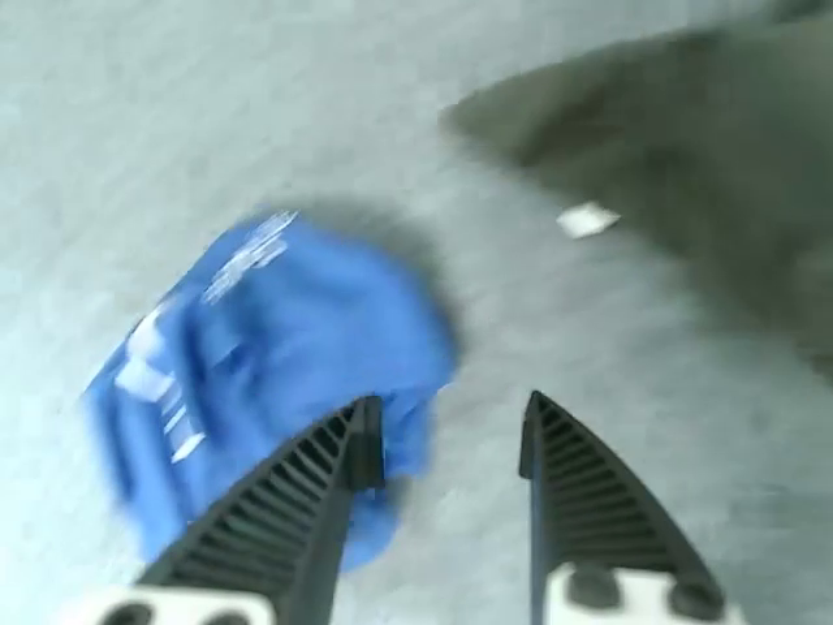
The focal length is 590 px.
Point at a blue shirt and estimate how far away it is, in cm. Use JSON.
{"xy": [262, 353], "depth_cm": 24.9}
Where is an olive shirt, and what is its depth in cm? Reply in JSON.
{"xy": [690, 145], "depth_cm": 26.0}
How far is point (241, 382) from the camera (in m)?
0.240
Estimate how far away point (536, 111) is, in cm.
27.4
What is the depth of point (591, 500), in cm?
9.6
